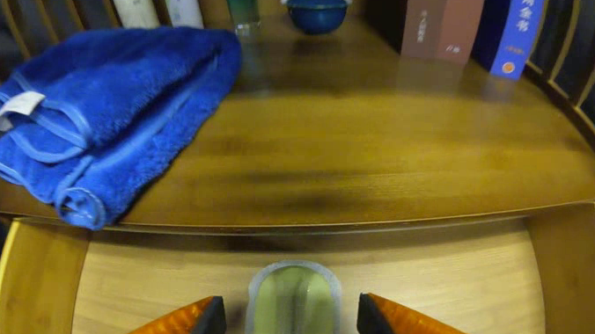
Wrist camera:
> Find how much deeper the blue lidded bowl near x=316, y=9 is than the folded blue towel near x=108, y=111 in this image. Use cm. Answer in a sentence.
My estimate is 11.7 centimetres.
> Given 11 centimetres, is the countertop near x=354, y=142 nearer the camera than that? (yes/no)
No
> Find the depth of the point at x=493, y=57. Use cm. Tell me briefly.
Depth: 22.0 centimetres.
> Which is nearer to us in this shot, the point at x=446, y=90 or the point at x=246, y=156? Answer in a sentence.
That's the point at x=246, y=156.
